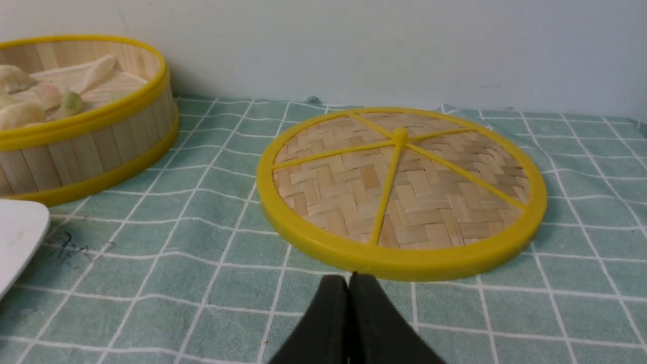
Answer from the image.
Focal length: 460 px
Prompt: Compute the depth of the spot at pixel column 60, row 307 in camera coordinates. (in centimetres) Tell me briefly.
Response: The camera sees the spot at pixel column 60, row 307 at a depth of 31.3 centimetres.

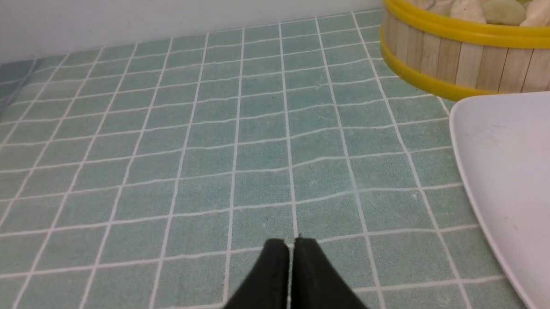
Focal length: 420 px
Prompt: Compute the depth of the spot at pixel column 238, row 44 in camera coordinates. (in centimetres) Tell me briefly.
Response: The camera sees the spot at pixel column 238, row 44 at a depth of 54.6 centimetres.

